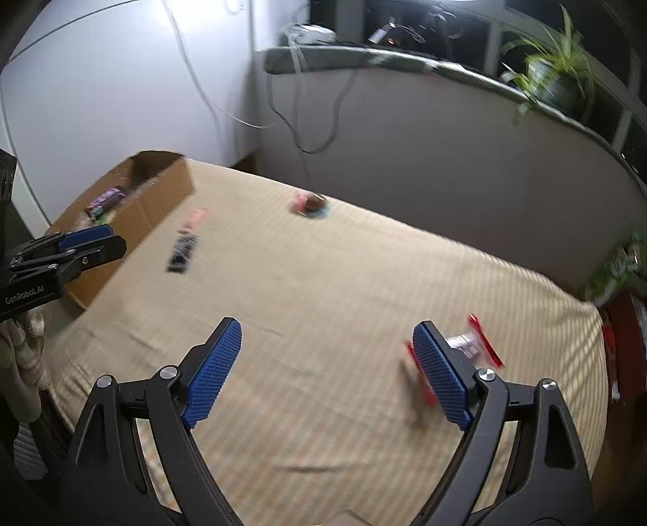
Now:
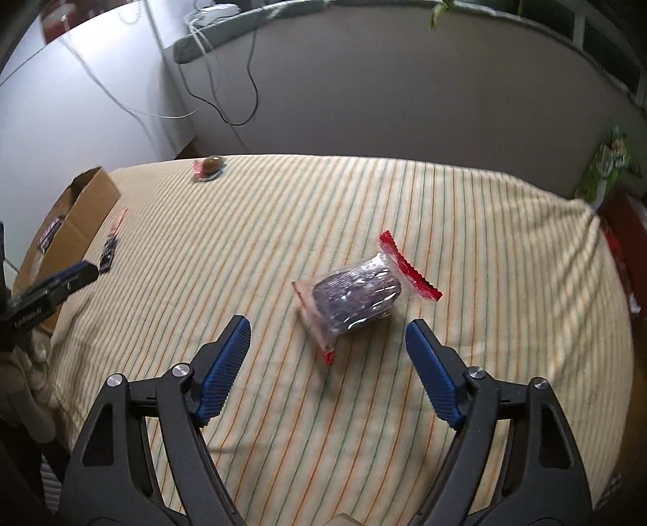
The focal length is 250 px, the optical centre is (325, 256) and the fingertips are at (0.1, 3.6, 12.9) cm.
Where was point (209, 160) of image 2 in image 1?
[313, 197]
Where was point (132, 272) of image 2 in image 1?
[218, 285]
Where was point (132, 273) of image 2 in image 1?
[218, 287]
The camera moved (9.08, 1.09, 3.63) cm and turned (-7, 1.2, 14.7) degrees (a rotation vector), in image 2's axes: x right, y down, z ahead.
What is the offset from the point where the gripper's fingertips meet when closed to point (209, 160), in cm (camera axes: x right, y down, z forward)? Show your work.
Match in image 1: (313, 197)
Lens distortion: too large to triangulate
Estimated depth ≈ 25.3 cm
Right of the camera ≈ -13.5 cm
Down from the camera ≈ -11.1 cm
Offset = (right, down, depth) - fingertips = (-13.5, -11.1, 25.3) - (0.1, 3.6, 12.9) = (-13.6, -14.7, 12.4) cm
If I closed now, would that point be between the fingertips? no
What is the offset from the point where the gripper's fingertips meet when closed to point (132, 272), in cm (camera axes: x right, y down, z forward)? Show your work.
Match in image 1: (218, 285)
Lens distortion: too large to triangulate
Estimated depth ≈ 19.6 cm
Right of the camera ≈ -19.5 cm
Down from the camera ≈ 1.7 cm
Offset = (right, down, depth) - fingertips = (-19.5, 1.7, 19.6) - (0.1, 3.6, 12.9) = (-19.6, -1.9, 6.7) cm
If I closed now, would that point be between the fingertips? no
